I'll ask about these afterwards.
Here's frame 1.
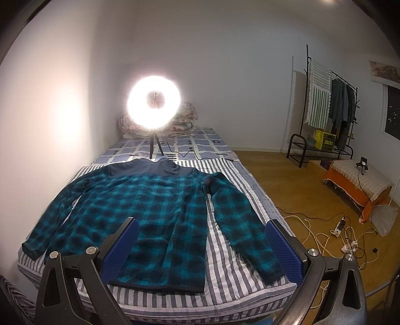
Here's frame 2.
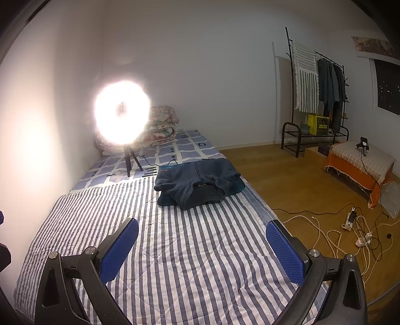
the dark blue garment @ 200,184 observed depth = 504 mm
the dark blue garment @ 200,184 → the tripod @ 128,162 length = 532 mm
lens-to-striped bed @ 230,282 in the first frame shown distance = 261 mm
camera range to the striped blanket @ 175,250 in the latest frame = 348 mm
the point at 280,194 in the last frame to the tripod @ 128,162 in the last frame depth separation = 159 mm
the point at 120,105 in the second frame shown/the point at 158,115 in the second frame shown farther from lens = The point at 158,115 in the second frame shown
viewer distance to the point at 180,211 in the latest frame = 482 mm
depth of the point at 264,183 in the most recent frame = 1128 mm
